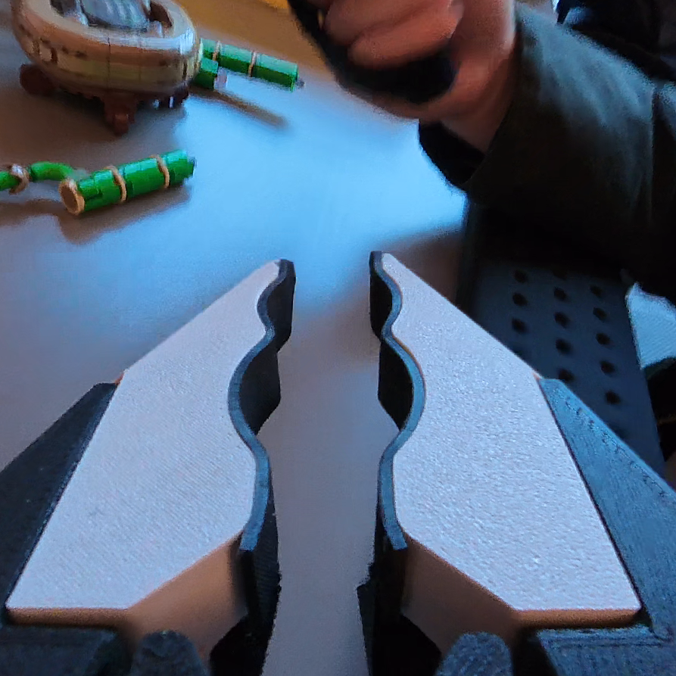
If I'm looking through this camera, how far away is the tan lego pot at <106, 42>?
30.5 cm.
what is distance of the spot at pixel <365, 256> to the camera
33.3 cm.
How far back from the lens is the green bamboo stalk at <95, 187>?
28.3 cm.
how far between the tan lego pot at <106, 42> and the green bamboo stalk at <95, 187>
8.3 cm.
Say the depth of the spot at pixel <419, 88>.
26.3 cm.
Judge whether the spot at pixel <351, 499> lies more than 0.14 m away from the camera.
Yes.
